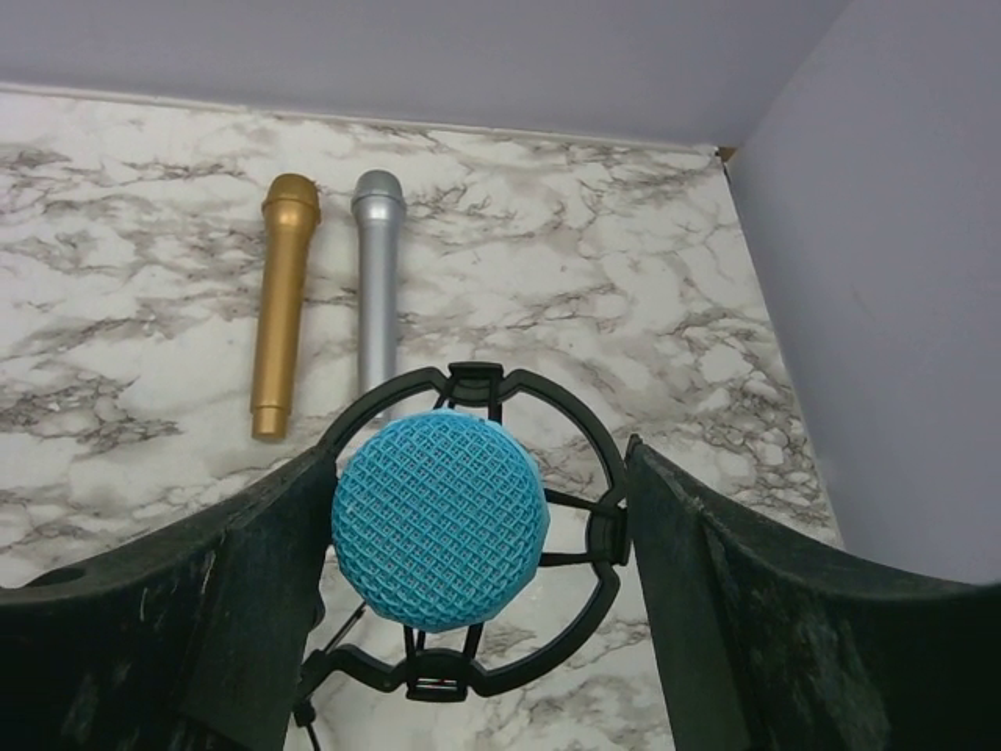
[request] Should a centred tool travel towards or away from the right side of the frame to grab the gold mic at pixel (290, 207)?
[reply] away from
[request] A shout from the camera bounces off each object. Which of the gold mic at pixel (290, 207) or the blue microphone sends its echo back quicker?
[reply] the blue microphone
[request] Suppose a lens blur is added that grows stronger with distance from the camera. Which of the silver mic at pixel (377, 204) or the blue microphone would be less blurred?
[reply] the blue microphone
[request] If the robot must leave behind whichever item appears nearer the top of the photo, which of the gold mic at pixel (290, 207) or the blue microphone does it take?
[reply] the blue microphone
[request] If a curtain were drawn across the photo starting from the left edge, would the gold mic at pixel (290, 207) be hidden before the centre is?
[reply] yes
